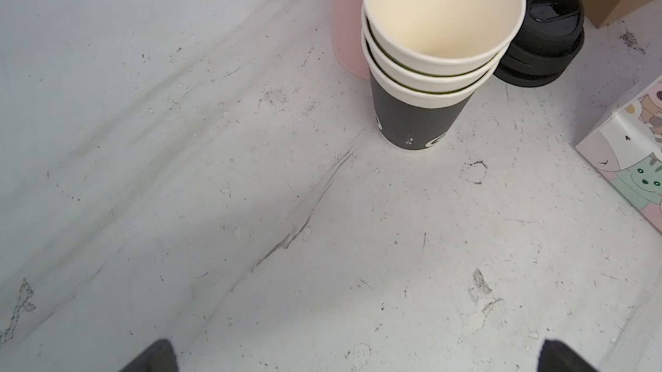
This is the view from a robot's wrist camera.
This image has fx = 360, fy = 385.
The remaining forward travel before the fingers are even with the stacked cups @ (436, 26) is 203 mm.
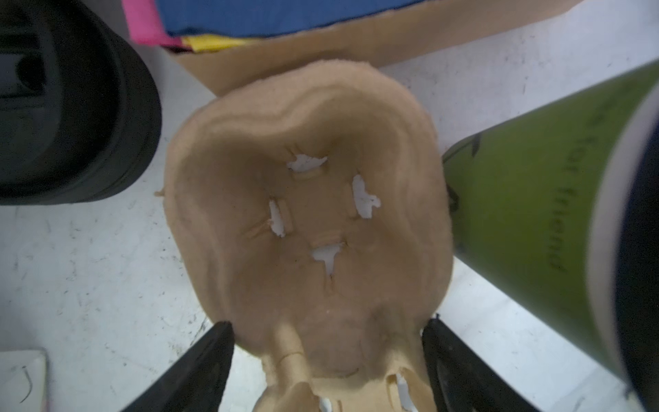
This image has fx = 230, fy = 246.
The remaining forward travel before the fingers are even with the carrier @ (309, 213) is 48 mm.
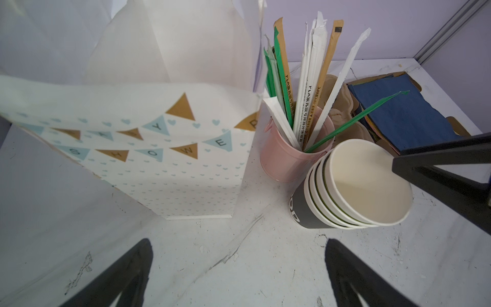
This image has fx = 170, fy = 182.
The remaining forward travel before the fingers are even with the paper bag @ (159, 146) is 23 mm.
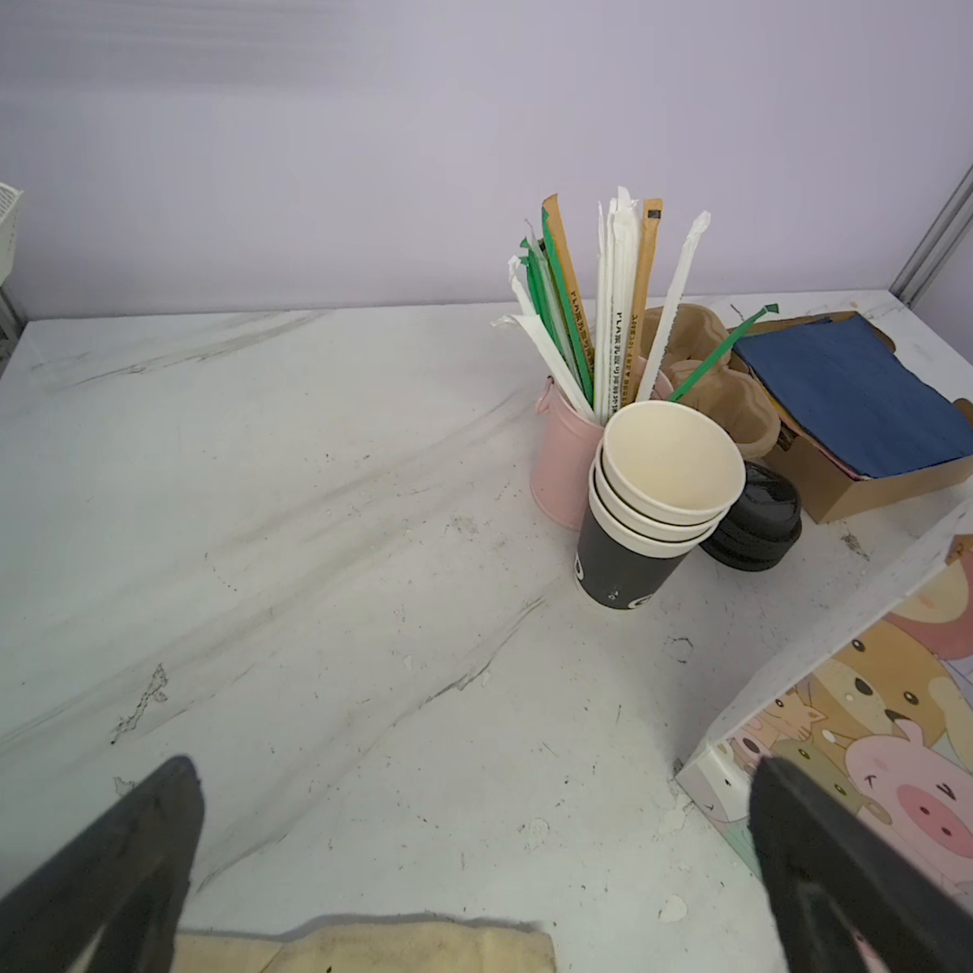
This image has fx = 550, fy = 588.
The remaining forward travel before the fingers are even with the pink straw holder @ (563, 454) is 327 mm.
